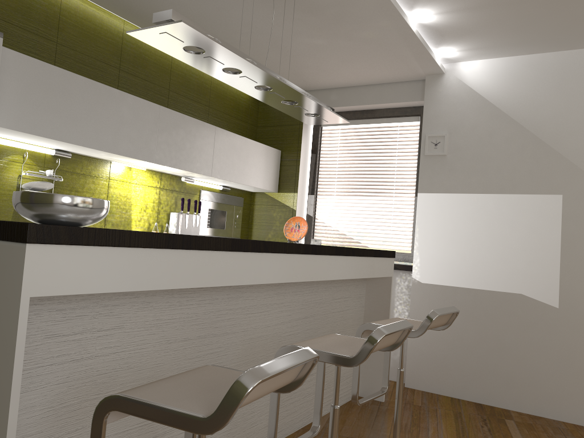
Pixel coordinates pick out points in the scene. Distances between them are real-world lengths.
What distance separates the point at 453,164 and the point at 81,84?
2.88m

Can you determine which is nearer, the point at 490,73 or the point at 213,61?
the point at 213,61

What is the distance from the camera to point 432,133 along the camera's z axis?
4309 mm

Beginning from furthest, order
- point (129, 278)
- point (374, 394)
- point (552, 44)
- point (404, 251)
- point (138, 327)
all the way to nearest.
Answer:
point (404, 251)
point (552, 44)
point (374, 394)
point (138, 327)
point (129, 278)

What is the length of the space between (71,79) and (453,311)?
8.56ft

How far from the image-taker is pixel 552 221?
3.80 metres

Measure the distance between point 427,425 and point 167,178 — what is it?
275 centimetres

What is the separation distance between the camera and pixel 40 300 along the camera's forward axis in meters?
1.59

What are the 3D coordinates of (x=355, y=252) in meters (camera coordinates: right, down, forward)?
(0.40, 0.21, 3.19)

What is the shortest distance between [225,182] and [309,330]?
193cm

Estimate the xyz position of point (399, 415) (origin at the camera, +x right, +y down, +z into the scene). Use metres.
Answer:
(0.59, 1.07, 2.76)

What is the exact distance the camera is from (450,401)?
12.9 ft

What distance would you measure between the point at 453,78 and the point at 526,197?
116 centimetres

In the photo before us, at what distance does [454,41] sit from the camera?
3.83 m

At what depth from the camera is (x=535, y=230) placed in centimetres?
385

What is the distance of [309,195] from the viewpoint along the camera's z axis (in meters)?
5.17

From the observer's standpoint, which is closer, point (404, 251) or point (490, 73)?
point (490, 73)

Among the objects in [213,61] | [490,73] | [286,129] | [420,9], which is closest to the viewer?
[213,61]

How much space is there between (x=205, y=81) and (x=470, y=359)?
3.30m

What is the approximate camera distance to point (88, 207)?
1695 mm

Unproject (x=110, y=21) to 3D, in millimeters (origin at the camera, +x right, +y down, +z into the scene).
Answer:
(-1326, -1447, 3703)

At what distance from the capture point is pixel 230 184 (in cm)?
473

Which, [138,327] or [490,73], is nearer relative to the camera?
[138,327]
